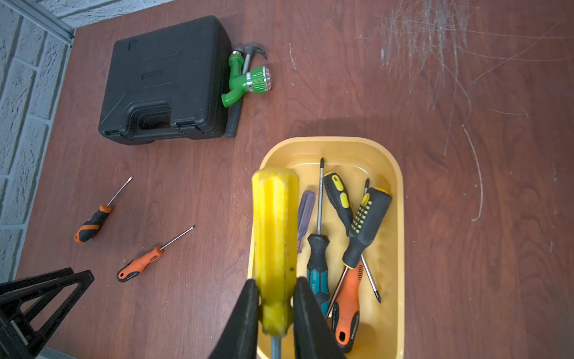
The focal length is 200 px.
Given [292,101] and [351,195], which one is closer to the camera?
[351,195]

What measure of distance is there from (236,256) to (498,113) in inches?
16.04

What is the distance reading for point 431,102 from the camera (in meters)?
0.286

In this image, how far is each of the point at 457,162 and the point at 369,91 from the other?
0.151 m

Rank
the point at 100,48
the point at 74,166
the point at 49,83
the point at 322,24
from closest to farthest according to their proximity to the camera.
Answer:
the point at 322,24 < the point at 74,166 < the point at 100,48 < the point at 49,83

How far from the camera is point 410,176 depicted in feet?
0.903

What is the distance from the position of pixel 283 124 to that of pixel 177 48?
22.3 cm

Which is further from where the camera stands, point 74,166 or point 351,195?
point 74,166

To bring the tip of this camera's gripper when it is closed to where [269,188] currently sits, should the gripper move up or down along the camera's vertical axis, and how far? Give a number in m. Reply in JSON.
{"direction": "up", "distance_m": 0.047}

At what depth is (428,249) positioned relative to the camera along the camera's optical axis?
0.838ft

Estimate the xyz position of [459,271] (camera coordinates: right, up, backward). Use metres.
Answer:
(0.222, -0.108, -0.243)

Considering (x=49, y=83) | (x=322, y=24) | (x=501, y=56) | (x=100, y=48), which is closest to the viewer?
(x=501, y=56)

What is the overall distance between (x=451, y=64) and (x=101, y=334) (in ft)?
2.304

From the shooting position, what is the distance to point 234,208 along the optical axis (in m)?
0.334

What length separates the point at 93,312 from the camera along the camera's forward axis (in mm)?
371

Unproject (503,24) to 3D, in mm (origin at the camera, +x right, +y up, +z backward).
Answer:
(316, 197, -280)

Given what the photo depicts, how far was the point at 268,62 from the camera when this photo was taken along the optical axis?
369mm

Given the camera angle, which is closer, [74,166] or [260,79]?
[260,79]

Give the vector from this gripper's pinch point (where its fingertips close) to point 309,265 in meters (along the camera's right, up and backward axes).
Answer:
(0.042, -0.058, -0.168)

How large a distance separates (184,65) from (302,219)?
0.305 meters

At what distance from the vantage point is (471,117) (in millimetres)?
270

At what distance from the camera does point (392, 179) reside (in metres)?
0.230

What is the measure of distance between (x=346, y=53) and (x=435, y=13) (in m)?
0.136

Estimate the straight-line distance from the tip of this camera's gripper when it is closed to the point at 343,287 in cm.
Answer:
19.2

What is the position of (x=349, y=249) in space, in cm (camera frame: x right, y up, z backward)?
(8.7, -8.2, -24.2)

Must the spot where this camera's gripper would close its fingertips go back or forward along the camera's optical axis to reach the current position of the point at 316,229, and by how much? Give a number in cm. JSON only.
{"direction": "forward", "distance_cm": 19.5}

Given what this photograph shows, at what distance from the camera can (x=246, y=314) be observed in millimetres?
64
